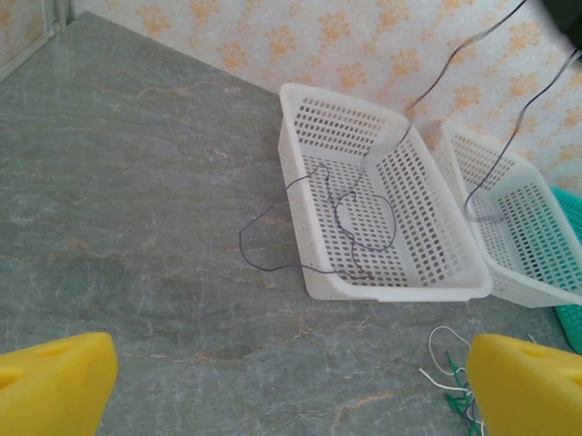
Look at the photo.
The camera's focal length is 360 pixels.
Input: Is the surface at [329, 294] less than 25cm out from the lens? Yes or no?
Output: no
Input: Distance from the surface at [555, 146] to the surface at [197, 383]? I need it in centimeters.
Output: roughly 81.6cm
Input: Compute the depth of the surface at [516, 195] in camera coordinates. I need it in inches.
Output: Somewhere near 29.8in.
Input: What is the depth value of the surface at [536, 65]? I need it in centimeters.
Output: It's roughly 61.6cm from the lens.
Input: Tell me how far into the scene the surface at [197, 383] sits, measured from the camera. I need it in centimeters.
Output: Approximately 35.4cm.
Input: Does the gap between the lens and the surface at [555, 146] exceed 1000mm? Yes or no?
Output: no
